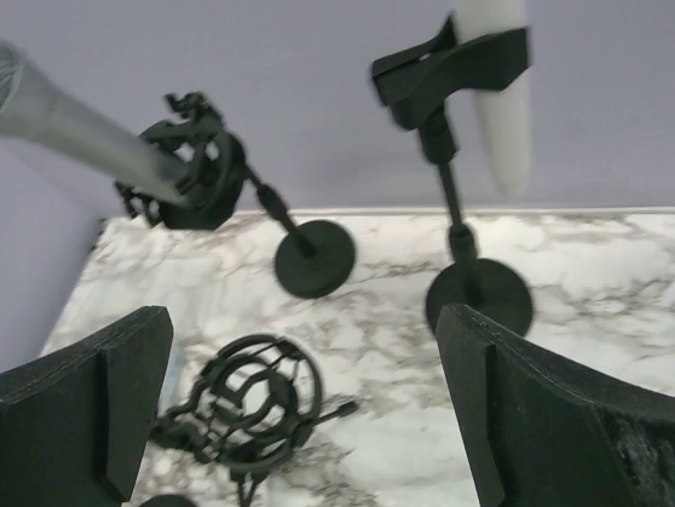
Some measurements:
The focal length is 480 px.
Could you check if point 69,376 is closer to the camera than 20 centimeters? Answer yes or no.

yes

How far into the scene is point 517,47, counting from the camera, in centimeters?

24.4 centimeters

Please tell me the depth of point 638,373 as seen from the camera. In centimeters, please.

42.4 centimeters

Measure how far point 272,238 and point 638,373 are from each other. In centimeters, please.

44.1 centimeters

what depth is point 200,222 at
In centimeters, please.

37.7 centimeters

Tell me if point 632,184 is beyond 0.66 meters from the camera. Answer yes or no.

no

